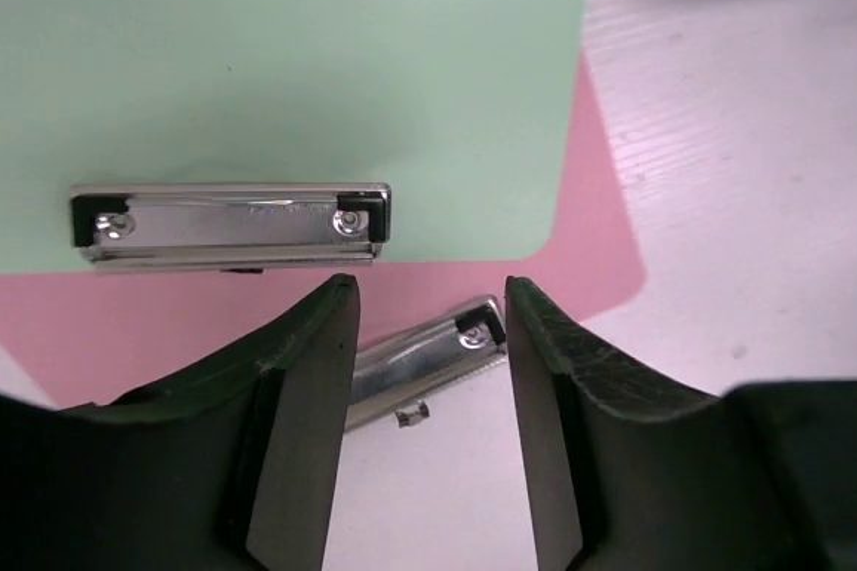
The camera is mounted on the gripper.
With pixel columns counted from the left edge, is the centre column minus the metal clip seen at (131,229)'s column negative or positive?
Positive
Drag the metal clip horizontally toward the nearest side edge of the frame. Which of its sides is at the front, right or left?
Left
